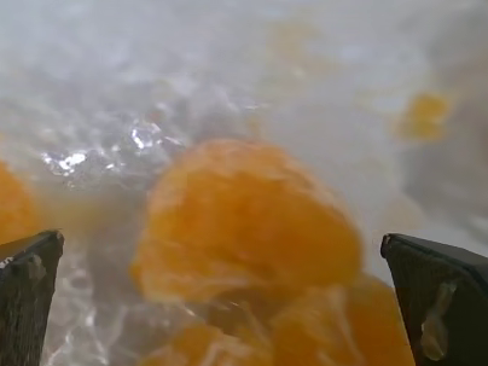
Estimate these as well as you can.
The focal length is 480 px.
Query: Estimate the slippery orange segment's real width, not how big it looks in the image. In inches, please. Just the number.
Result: 1.6
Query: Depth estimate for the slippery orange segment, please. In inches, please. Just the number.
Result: 3.8
